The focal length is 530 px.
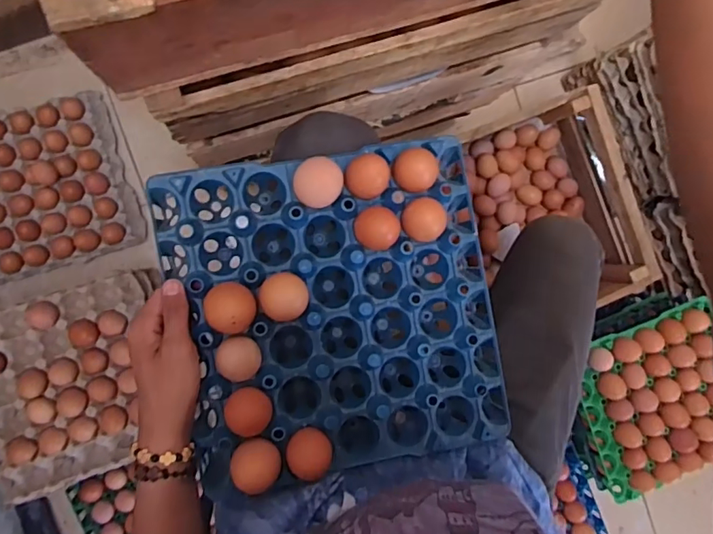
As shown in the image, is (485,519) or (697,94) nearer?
(697,94)

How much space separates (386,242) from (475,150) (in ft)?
2.236

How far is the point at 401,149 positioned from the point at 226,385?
0.261 metres

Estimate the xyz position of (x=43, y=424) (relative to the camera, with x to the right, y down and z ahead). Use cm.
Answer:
(-49.3, 24.9, 82.2)

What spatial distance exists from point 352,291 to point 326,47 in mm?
218

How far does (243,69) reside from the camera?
0.463 metres

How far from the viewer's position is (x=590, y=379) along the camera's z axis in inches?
36.86

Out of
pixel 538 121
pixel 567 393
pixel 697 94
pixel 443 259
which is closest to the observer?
pixel 697 94

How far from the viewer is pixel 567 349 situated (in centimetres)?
58.4

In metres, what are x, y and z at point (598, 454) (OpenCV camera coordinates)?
(0.433, 0.337, 0.959)

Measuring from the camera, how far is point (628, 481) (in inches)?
37.16

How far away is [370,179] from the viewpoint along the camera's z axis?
0.460m

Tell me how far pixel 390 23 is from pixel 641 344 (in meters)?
0.744

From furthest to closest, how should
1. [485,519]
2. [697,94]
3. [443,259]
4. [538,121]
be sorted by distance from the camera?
[538,121]
[443,259]
[485,519]
[697,94]

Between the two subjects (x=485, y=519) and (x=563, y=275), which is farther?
(x=563, y=275)

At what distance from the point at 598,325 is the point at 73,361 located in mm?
946

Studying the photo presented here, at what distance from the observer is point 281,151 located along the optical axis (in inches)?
21.40

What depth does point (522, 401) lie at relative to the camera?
566 millimetres

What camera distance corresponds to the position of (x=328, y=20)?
1.377 feet

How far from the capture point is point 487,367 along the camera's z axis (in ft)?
1.693

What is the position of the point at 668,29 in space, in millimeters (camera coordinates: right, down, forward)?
(181, -138, 312)

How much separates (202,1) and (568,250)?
1.717 ft

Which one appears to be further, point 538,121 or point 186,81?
point 538,121
